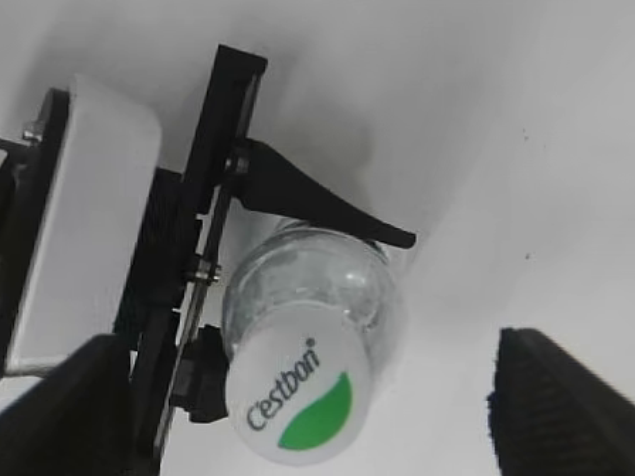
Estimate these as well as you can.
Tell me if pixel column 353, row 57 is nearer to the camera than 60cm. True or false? true
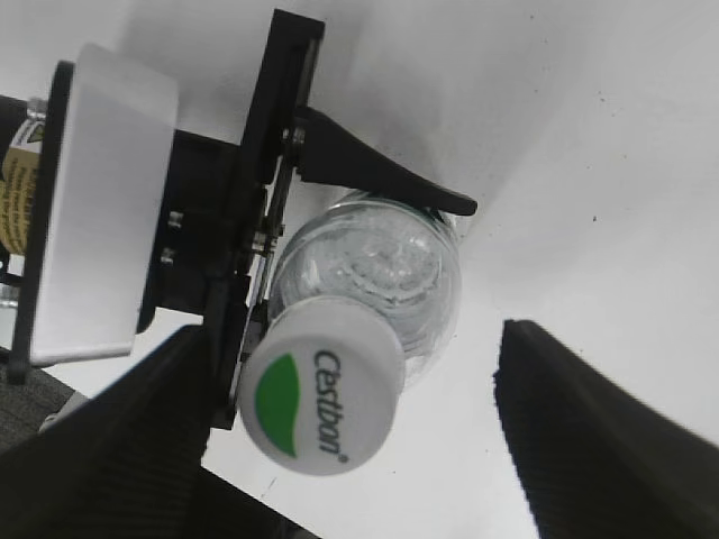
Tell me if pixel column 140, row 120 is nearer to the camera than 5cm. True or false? false
